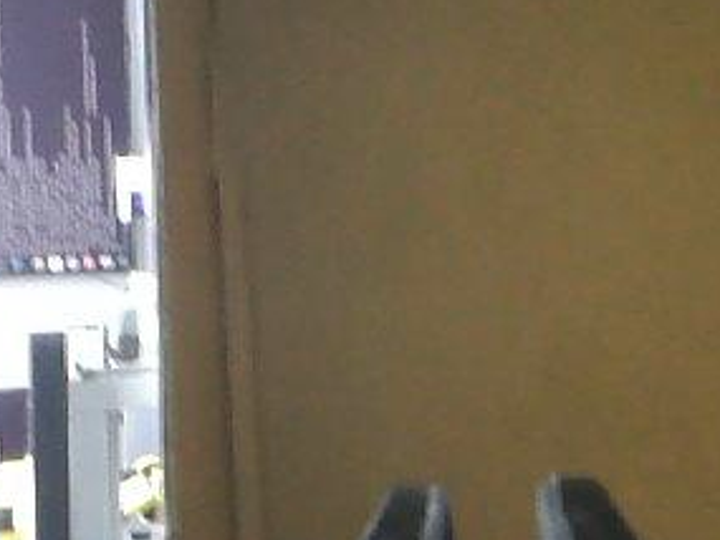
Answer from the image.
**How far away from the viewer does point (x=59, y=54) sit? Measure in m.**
4.24 metres.

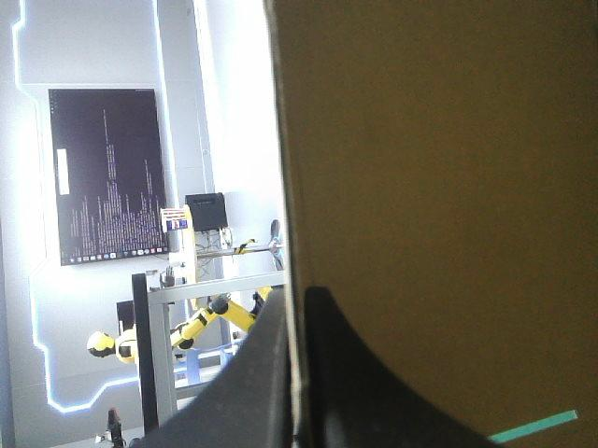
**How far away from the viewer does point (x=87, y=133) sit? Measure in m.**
4.11 metres.

